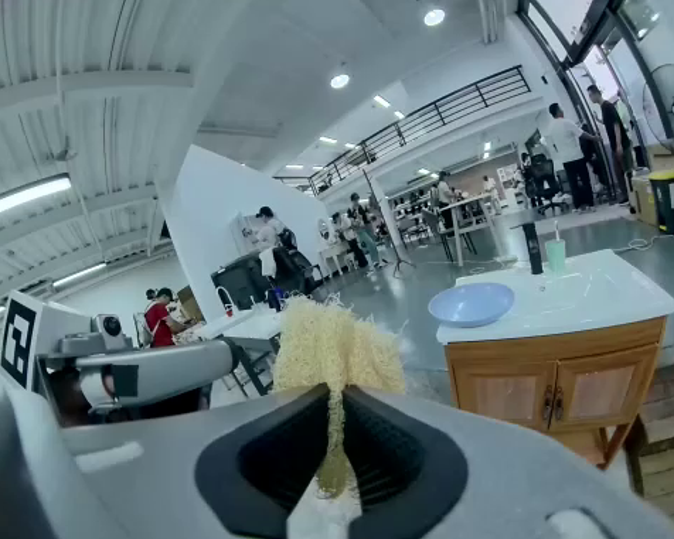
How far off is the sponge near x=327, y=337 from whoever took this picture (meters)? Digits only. 0.11
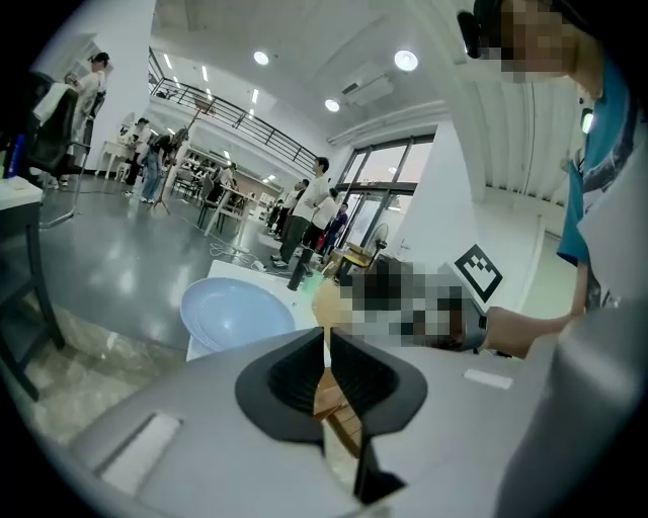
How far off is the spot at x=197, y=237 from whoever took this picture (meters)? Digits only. 1.61
